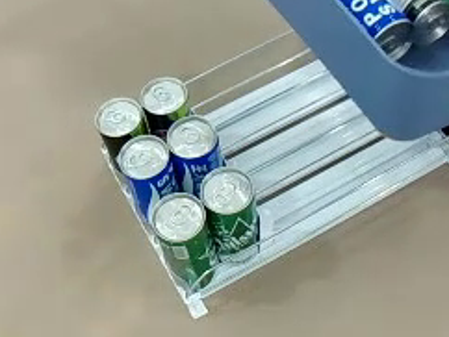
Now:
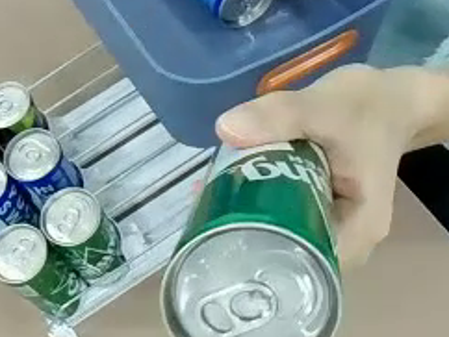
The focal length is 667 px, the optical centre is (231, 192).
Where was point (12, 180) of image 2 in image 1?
[173, 157]
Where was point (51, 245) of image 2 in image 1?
[209, 212]
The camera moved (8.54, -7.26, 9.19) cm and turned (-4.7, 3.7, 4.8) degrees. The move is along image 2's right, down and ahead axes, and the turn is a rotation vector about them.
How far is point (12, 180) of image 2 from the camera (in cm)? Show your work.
In image 1: (173, 157)
Lens distortion: too large to triangulate
Depth by eye ≈ 56.9 cm
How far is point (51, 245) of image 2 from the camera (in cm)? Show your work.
In image 1: (209, 212)
Lens distortion: too large to triangulate
Depth by eye ≈ 54.8 cm
